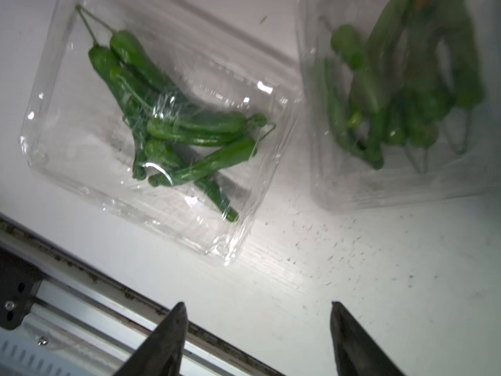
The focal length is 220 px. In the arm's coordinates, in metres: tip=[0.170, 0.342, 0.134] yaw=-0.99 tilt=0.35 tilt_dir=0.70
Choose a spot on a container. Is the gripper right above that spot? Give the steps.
Container: at (76, 140)
Where the gripper would land: (265, 229)
Offset right in the picture ≈ -0.188 m
Offset up in the picture ≈ 0.082 m
Picture right, in the arm's axes = (cos(yaw), sin(yaw)) = (cos(-0.99), sin(-0.99)) = (0.549, -0.836)
Picture up, in the arm's axes = (-sin(yaw), cos(yaw)) = (0.836, 0.549)
Move = offset right · picture right + offset up · picture up = -0.188 · (0.549, -0.836) + 0.082 · (0.836, 0.549) = (-0.035, 0.202) m
New position = tip + move = (0.170, 0.342) + (-0.035, 0.202) = (0.135, 0.544) m
Distance to move = √((-0.035)² + 0.202²) = 0.205 m
Lined up (within 0.02 m)? 0.205 ≥ 0.02, so no
